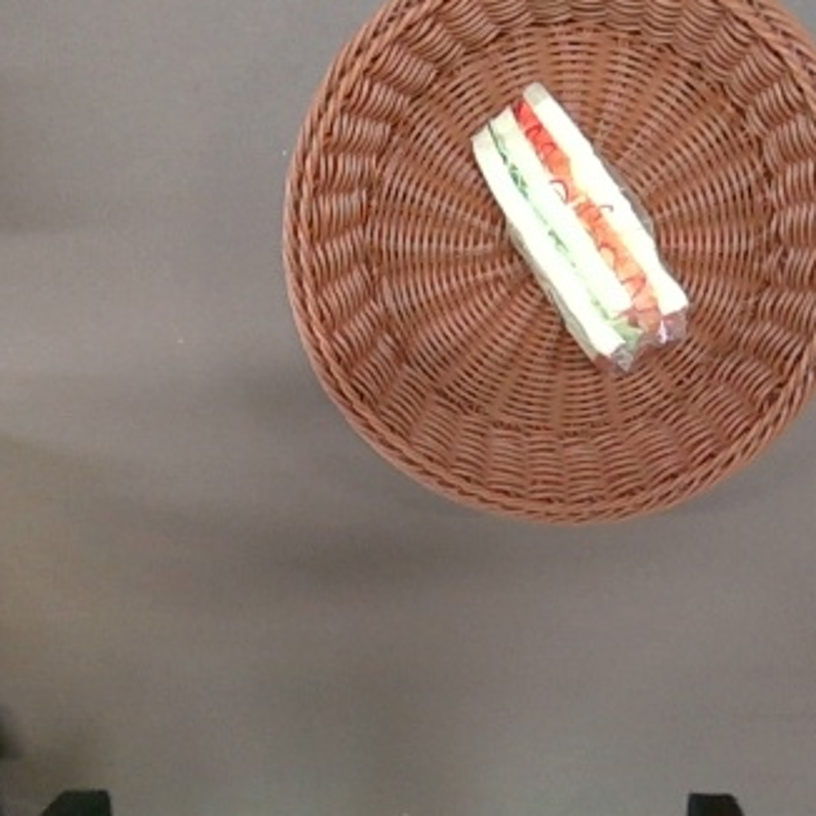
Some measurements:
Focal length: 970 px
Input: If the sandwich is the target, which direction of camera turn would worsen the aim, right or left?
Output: left
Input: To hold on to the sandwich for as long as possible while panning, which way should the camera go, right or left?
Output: right
